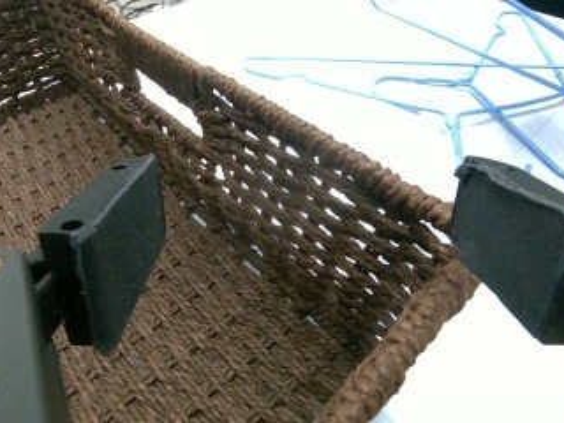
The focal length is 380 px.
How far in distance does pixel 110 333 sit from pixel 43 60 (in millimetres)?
357

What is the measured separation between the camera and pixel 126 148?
1.012 feet

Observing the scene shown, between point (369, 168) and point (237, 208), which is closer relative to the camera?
point (369, 168)

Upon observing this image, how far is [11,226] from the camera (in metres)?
0.255

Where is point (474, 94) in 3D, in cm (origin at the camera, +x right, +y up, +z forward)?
(19.2, 11.7, 37.8)

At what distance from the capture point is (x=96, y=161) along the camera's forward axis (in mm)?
298

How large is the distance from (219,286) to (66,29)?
0.774 feet

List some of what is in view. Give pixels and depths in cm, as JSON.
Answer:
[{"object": "basket wall", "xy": [281, 159], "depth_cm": 16.9}]

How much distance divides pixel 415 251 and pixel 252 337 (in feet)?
0.367

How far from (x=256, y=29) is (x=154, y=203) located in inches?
16.56

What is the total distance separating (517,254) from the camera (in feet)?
0.258

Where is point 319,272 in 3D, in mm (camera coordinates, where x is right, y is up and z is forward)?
(18, -29, 185)

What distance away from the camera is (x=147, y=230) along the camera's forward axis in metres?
0.094

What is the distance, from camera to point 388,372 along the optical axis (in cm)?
8.5

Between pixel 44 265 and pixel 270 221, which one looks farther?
pixel 270 221

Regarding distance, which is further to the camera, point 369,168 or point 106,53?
point 106,53

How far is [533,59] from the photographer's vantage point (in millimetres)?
425

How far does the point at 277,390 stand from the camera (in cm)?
19.1
